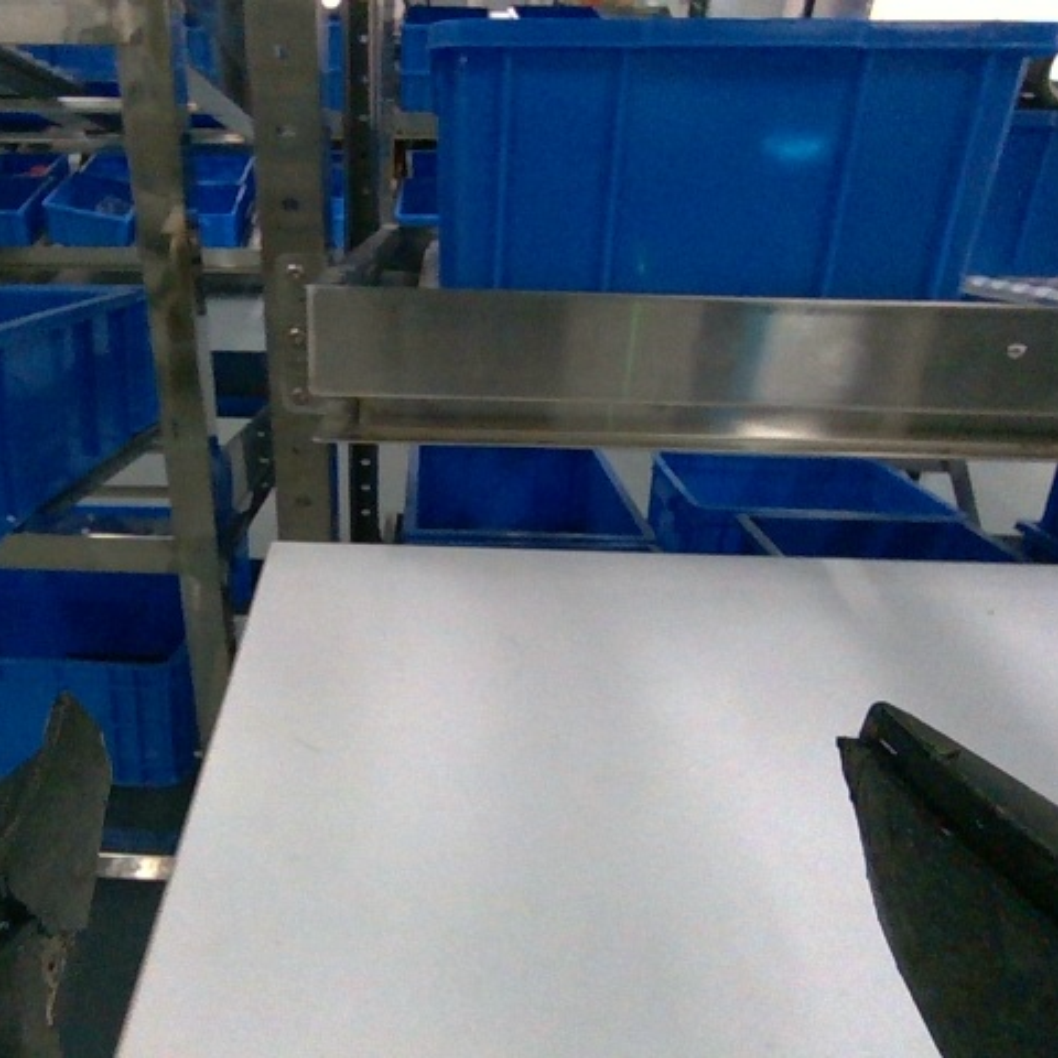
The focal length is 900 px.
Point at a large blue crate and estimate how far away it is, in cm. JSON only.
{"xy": [728, 155], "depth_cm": 53.0}
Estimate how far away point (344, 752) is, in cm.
47.3
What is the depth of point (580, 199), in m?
0.543
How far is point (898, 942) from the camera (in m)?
0.091
